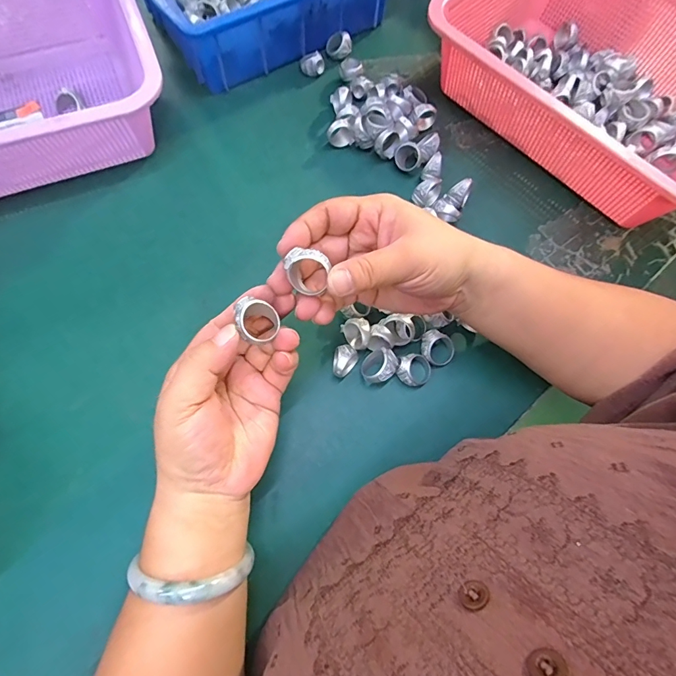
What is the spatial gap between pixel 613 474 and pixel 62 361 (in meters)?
0.381

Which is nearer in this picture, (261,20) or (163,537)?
(163,537)

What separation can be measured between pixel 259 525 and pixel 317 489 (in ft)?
0.157

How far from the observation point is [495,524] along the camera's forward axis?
0.195 meters

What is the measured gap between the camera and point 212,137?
40.7 centimetres

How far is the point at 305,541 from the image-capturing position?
0.291 metres

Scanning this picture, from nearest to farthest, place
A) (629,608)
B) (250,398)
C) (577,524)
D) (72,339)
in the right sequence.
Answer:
(629,608) < (577,524) < (250,398) < (72,339)

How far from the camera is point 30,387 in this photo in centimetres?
31.7

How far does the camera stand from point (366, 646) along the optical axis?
0.171 metres

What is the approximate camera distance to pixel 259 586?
0.275m

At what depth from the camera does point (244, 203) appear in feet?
1.242

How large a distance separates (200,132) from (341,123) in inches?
5.76

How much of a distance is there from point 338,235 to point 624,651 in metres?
0.233

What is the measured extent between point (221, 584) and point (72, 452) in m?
0.168

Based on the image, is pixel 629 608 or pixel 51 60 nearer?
pixel 629 608

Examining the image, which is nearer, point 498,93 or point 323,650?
point 323,650

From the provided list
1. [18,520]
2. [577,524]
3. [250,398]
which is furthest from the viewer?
[18,520]

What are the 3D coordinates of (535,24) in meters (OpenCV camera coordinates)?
(0.223, -0.353, 0.453)

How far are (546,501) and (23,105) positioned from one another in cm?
54.7

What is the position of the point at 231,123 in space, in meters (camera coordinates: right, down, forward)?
(-0.110, -0.221, 0.414)

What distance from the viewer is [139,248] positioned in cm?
36.1

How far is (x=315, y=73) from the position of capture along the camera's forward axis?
1.393 feet

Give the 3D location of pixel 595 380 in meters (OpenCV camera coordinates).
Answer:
(0.186, 0.031, 0.289)
